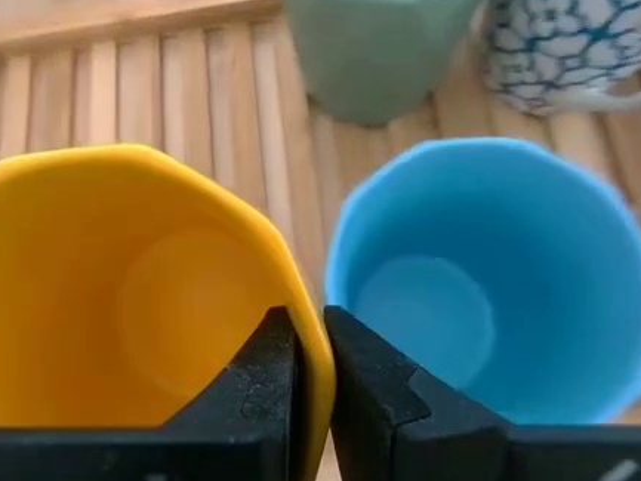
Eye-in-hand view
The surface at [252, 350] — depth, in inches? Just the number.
3.2
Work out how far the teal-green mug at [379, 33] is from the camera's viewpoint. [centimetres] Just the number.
18.4
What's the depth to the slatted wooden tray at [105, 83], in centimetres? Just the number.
26.7
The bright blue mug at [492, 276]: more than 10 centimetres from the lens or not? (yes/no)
yes
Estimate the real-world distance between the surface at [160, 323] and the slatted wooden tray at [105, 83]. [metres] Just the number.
0.187
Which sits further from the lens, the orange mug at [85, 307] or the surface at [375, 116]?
surface at [375, 116]
